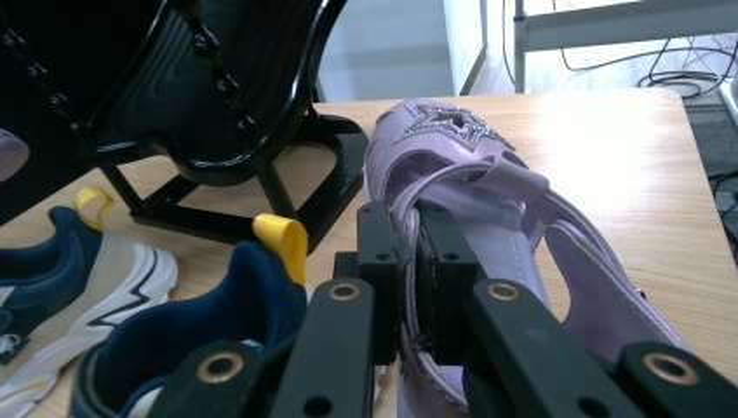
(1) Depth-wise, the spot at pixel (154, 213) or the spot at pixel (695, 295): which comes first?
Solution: Should be the spot at pixel (695, 295).
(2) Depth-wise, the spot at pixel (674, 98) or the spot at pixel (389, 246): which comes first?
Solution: Should be the spot at pixel (389, 246).
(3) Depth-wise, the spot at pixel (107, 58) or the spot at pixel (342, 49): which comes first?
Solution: Should be the spot at pixel (107, 58).
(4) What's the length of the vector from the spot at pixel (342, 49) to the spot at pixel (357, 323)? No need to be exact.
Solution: 77 inches
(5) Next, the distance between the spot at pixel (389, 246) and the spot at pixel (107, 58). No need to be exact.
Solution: Around 57 inches, point to point.
